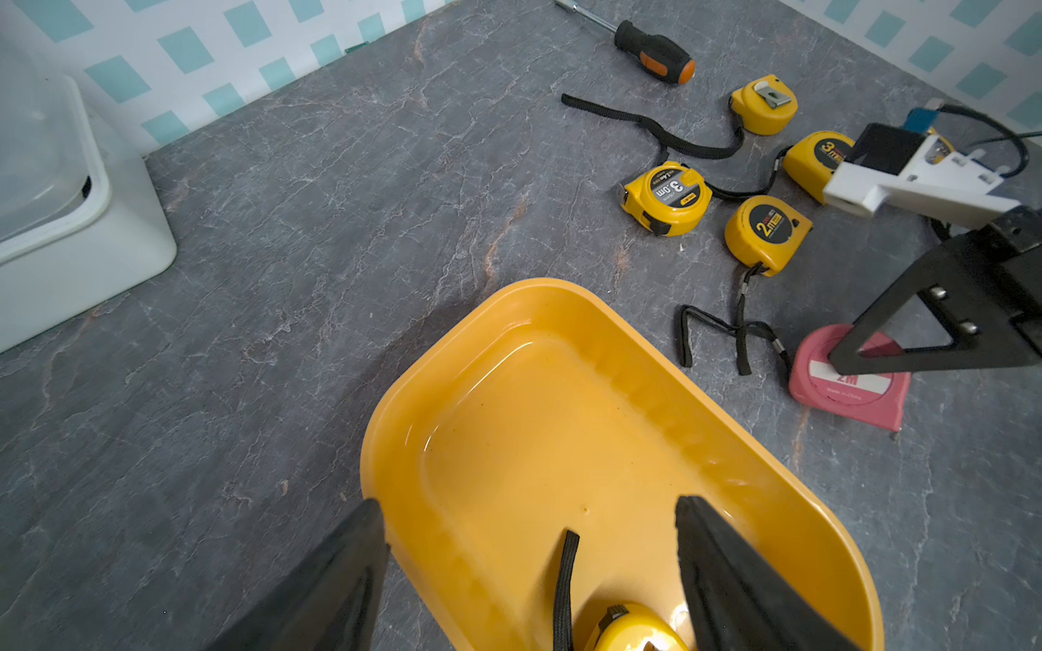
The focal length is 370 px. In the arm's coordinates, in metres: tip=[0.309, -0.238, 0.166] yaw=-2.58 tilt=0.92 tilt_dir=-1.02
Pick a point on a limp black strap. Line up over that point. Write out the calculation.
Limp black strap: at (696, 150)
Where the gripper would land: (523, 510)
Error right in the image: about 0.166 m
Error up in the image: about 0.292 m
Image right, in the arm's axes = (cos(yaw), sin(yaw)) = (cos(-2.58), sin(-2.58)) = (-0.846, -0.533)
Image up, in the arm's axes = (-sin(yaw), cos(yaw)) = (0.533, -0.846)
Move = error right * image right + error up * image up = 0.166 * (-0.846, -0.533) + 0.292 * (0.533, -0.846) = (0.015, -0.336) m
Goal = tip + move = (0.309, -0.238) + (0.015, -0.336) = (0.324, -0.574) m
Length of the move = sqrt(0.015^2 + (-0.336)^2) = 0.336 m
Lined up to begin with (within 0.02 m)? 0.336 >= 0.02, so no
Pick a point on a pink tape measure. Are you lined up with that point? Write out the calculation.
Pink tape measure: at (866, 399)
Where the gripper would land: (523, 510)
Error right in the image: about 0.226 m
Error up in the image: about 0.062 m
Image right, in the arm's axes = (cos(yaw), sin(yaw)) = (cos(-2.58), sin(-2.58)) = (-0.846, -0.533)
Image up, in the arm's axes = (-sin(yaw), cos(yaw)) = (0.533, -0.846)
Move = error right * image right + error up * image up = 0.226 * (-0.846, -0.533) + 0.062 * (0.533, -0.846) = (-0.158, -0.173) m
Goal = tip + move = (0.309, -0.238) + (-0.158, -0.173) = (0.151, -0.411) m
Length of the move = sqrt((-0.158)^2 + (-0.173)^2) = 0.234 m
Lined up (within 0.02 m)? 0.234 >= 0.02, so no
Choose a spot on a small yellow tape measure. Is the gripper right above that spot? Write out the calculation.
Small yellow tape measure: at (765, 234)
Where the gripper would land: (523, 510)
Error right in the image: about 0.193 m
Error up in the image: about 0.187 m
Image right, in the arm's axes = (cos(yaw), sin(yaw)) = (cos(-2.58), sin(-2.58)) = (-0.846, -0.533)
Image up, in the arm's axes = (-sin(yaw), cos(yaw)) = (0.533, -0.846)
Move = error right * image right + error up * image up = 0.193 * (-0.846, -0.533) + 0.187 * (0.533, -0.846) = (-0.064, -0.261) m
Goal = tip + move = (0.309, -0.238) + (-0.064, -0.261) = (0.245, -0.499) m
Length of the move = sqrt((-0.064)^2 + (-0.261)^2) = 0.269 m
Lined up (within 0.02 m)? 0.269 >= 0.02, so no
